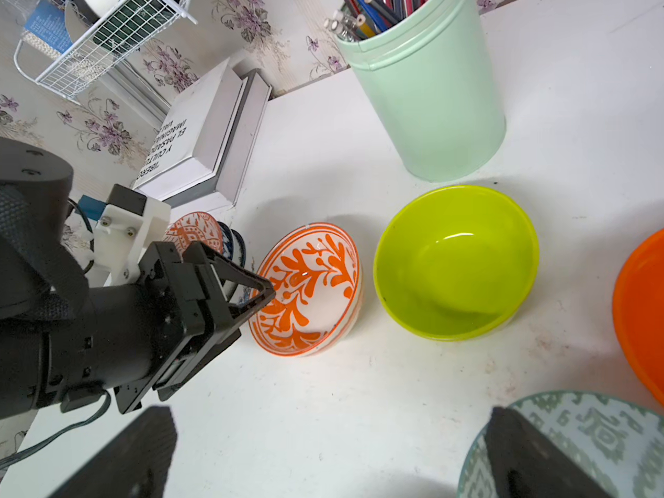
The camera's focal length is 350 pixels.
With respect to the gripper tips, the lateral displacement of the grey-green patterned bowl at (634, 469) is 151 mm to the right.
The remaining forward travel before the fingers are even with the grey-green patterned bowl at (634, 469) is 42 mm.
